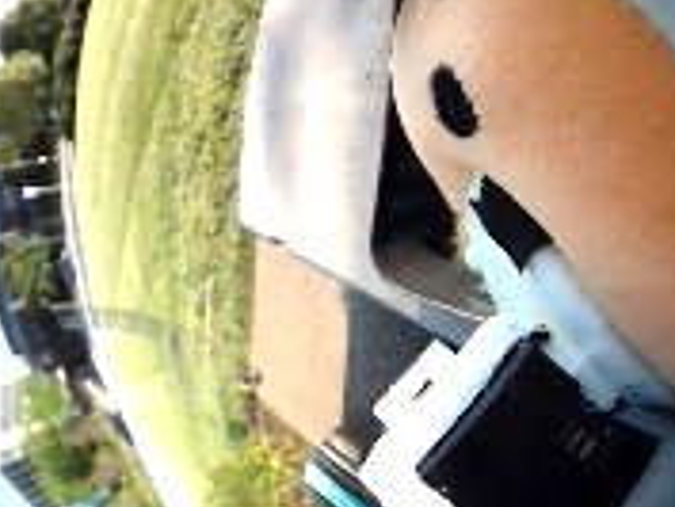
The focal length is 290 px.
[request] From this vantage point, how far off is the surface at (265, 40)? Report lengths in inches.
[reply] 19.0
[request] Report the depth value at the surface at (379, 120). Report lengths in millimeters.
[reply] 385
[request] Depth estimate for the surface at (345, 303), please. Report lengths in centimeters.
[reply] 123.7
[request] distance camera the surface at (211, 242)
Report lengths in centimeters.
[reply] 182.2
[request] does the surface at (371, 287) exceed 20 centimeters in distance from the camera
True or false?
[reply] true
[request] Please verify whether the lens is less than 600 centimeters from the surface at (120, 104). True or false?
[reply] true
